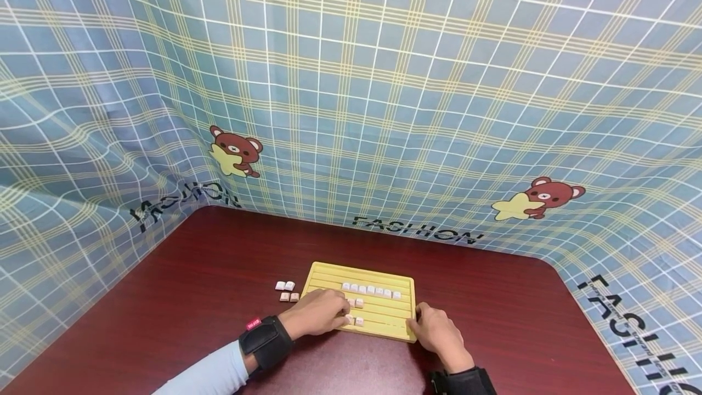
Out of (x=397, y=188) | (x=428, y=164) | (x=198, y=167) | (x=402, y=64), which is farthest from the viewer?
(x=198, y=167)

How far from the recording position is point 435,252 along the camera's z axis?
2.364 feet

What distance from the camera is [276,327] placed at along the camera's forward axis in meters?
0.372

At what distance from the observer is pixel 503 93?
38.3cm

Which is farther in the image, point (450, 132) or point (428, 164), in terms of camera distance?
point (428, 164)

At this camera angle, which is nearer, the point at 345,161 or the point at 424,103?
the point at 424,103

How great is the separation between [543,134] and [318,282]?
51.5 cm

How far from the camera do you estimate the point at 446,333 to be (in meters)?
0.419

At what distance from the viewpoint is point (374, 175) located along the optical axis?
1.681 ft

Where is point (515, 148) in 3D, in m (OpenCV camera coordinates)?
(0.280, -0.091, 0.435)

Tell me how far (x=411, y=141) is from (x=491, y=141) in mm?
131

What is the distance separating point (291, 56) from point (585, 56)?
0.394m

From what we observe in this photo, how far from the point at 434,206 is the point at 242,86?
449 mm

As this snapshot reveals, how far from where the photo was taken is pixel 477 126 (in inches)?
16.54

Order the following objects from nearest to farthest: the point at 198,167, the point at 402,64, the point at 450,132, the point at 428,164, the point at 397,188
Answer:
the point at 402,64
the point at 450,132
the point at 428,164
the point at 397,188
the point at 198,167

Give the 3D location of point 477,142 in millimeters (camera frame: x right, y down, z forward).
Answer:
(218, -102, 438)

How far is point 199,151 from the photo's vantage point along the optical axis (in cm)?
58.8

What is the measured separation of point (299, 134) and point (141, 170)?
32.0cm

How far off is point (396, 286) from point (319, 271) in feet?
0.580

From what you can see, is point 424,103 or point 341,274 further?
point 341,274

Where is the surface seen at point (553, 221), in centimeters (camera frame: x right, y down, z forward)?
(47.2, 6.3, 59.6)

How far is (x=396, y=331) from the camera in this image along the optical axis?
0.497 m

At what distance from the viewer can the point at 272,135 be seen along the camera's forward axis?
0.466 meters
